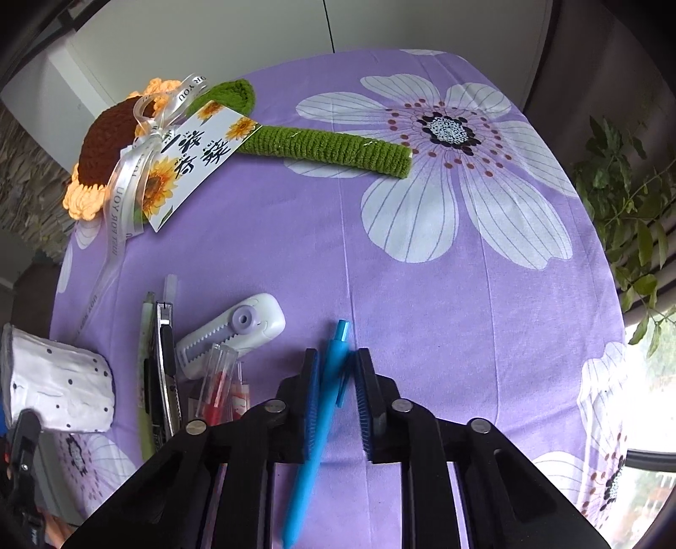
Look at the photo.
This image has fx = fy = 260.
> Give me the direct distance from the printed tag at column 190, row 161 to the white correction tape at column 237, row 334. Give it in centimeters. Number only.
13.9
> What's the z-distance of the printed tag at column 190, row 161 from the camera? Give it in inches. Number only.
6.3
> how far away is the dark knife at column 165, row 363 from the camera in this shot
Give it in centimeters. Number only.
11.8
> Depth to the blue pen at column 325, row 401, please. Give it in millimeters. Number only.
118
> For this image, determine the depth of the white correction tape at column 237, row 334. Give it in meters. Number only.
0.126
